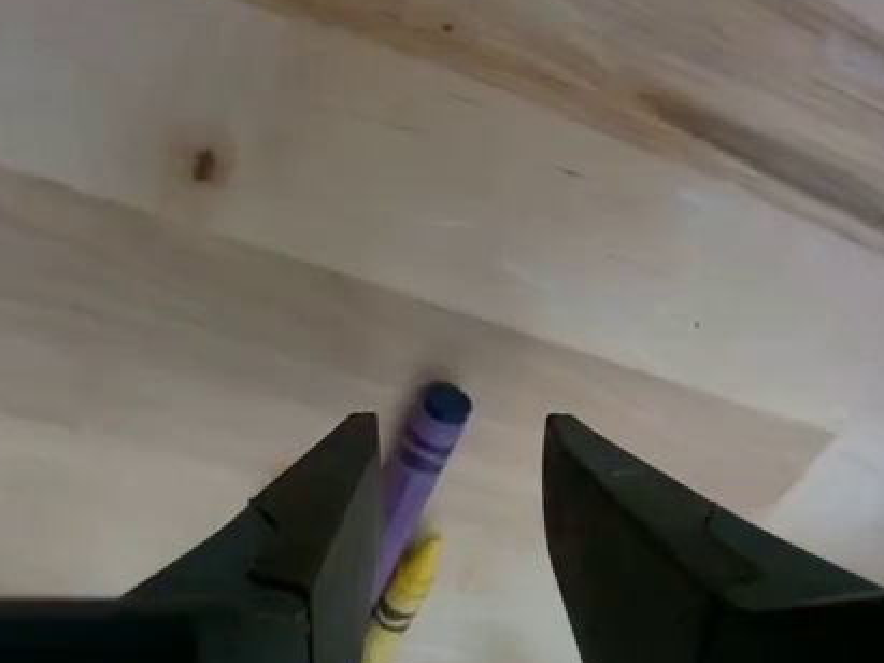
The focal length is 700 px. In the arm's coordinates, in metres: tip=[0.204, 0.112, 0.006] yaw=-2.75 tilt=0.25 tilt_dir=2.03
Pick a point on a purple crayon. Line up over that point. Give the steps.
Purple crayon: at (424, 446)
Where the gripper would land: (471, 401)
Offset right in the picture ≈ -0.008 m
Offset up in the picture ≈ -0.008 m
Picture right, in the arm's axes = (cos(yaw), sin(yaw)) = (cos(-2.75), sin(-2.75)) = (-0.924, -0.382)
Picture up, in the arm's axes = (-sin(yaw), cos(yaw)) = (0.382, -0.924)
Move = offset right · picture right + offset up · picture up = -0.008 · (-0.924, -0.382) + (-0.008) · (0.382, -0.924) = (0.004, 0.010) m
Goal = tip + move = (0.204, 0.112) + (0.004, 0.010) = (0.208, 0.122) m
Length of the move = √(0.004² + 0.010²) = 0.011 m
Lined up to begin with (within 0.02 m)? 0.011 < 0.02, so yes
